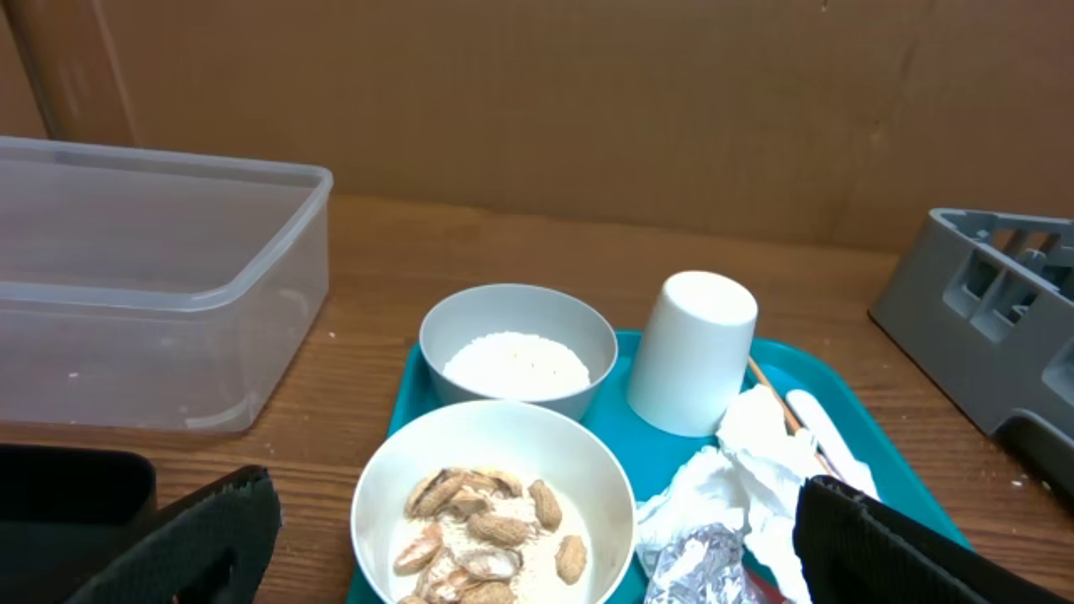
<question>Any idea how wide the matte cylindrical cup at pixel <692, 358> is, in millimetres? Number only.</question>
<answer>63</answer>
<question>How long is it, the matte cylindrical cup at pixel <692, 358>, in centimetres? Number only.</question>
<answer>10</answer>
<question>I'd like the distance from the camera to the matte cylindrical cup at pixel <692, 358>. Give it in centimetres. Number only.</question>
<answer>32</answer>
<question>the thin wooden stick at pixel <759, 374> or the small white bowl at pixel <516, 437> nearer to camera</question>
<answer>small white bowl</answer>
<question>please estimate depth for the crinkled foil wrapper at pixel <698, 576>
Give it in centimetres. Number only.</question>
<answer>23</answer>
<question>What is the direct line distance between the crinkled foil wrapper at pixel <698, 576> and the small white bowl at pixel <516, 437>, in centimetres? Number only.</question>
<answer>11</answer>
